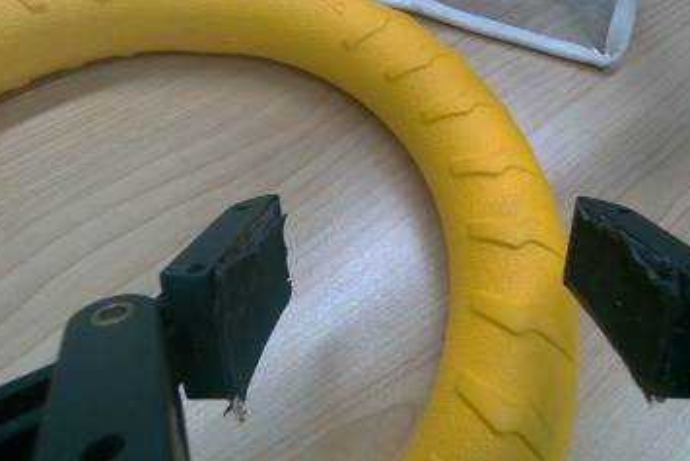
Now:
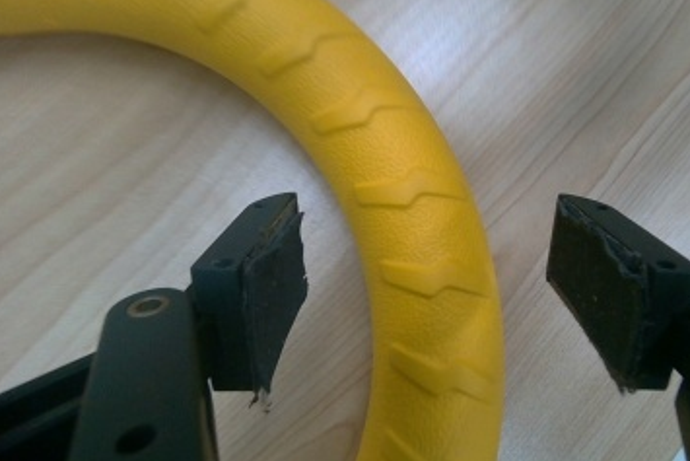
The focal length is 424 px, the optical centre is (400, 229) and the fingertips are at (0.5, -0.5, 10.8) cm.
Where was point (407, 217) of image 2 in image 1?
[497, 183]
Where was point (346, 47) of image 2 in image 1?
[455, 63]
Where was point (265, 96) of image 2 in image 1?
[381, 99]
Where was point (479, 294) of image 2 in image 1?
[557, 254]
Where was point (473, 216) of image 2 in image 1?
[550, 193]
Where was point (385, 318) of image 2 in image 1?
[469, 271]
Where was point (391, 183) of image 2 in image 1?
[485, 156]
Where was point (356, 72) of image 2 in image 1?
[461, 80]
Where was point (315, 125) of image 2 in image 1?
[424, 115]
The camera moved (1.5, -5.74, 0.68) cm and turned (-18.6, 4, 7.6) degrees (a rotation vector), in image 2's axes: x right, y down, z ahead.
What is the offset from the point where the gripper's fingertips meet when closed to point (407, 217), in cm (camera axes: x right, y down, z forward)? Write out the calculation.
In image 1: (497, 183)
Lens distortion: small
Without the rotation = (497, 183) rotated by (18.6, -4, -7.6) degrees = (457, 23)
Parallax in y = 23 - 217 = -194 px
Pixels from centre = 23 - 229 = -206 px
Depth = (focal length * move down - pixels from centre * move ahead) / parallax = (424 * (-5.74) - (-206) * 0.68) / (-194) = (-2433.76 - (-140.08)) / (-194) = -2293.68 / (-194) = 11.8 cm
Right of the camera = (x - centre x) * depth / focal length = (407 - 400) * 11.8 / 424 = 0.2 cm
Down from the camera = (y - centre y) * depth / focal length = (217 - 229) * 11.8 / 424 = -0.3 cm
Offset = (right, down, depth) - fingertips = (0.2, -0.3, 11.8) - (0.5, -0.5, 10.8) = (-0.3, 0.2, 1.0) cm
Between the fingers? maybe
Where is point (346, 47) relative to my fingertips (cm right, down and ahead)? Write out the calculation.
In image 1: (455, 63)
Lens distortion: small
Without the rotation = (455, 63) rotated by (18.6, -4, -7.6) degrees = (396, -130)
Parallax in y = -130 - 47 = -177 px
Pixels from centre = -130 - 229 = -359 px
Depth = (focal length * move down - pixels from centre * move ahead) / parallax = (424 * (-5.74) - (-359) * 0.68) / (-177) = (-2433.76 - (-244.12)) / (-177) = -2189.64 / (-177) = 12.4 cm
Right of the camera = (x - centre x) * depth / focal length = (346 - 400) * 12.4 / 424 = -1.6 cm
Down from the camera = (y - centre y) * depth / focal length = (47 - 229) * 12.4 / 424 = -5.3 cm
Offset = (right, down, depth) - fingertips = (-1.6, -5.3, 12.4) - (0.5, -0.5, 10.8) = (-2.1, -4.8, 1.6) cm
Between the fingers? no
